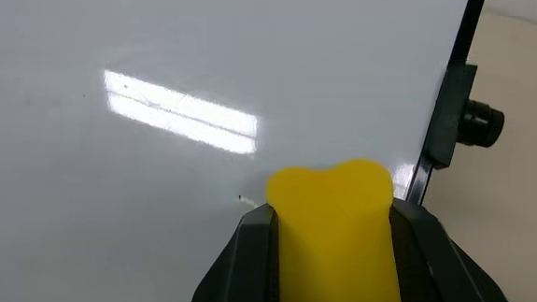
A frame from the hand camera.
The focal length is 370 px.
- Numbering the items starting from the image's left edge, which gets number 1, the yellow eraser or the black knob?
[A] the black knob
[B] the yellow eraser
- B
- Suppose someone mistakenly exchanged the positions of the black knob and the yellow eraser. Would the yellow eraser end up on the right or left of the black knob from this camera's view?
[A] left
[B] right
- B
